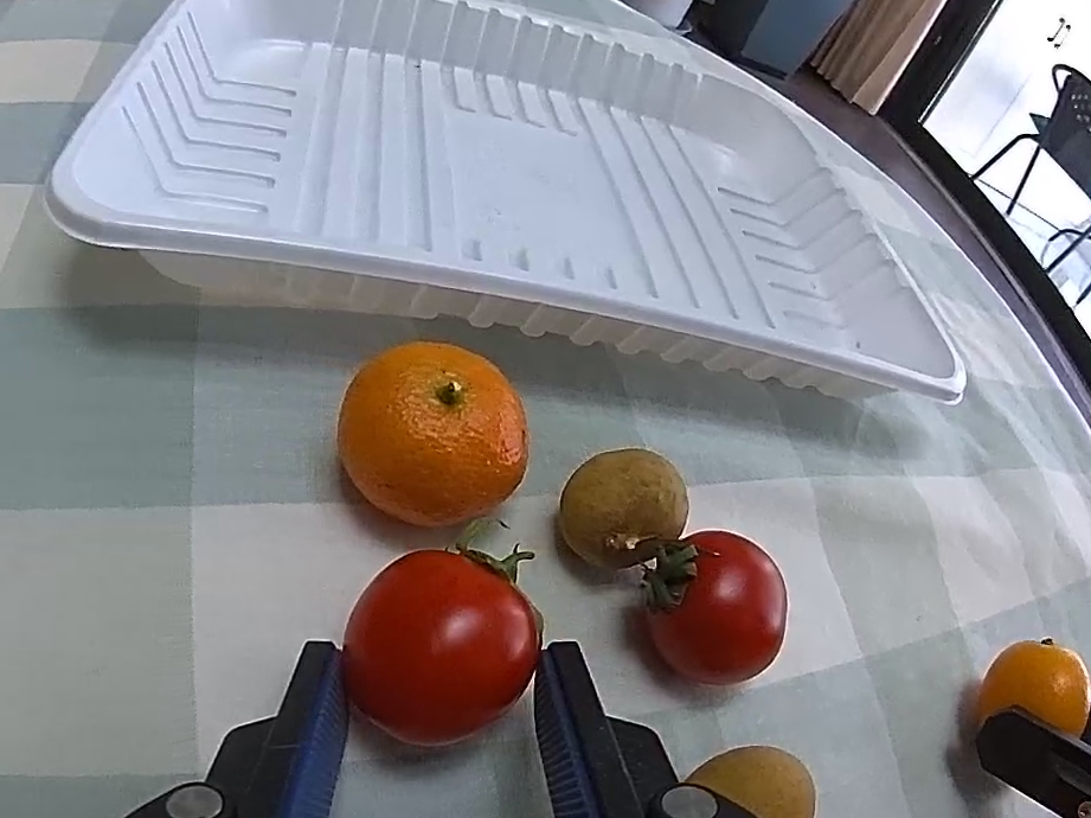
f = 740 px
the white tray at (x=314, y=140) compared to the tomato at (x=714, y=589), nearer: The tomato.
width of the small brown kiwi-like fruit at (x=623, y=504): 3 cm.
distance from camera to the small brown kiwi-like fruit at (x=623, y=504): 15 cm.
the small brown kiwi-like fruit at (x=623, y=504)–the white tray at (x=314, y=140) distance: 17 cm.
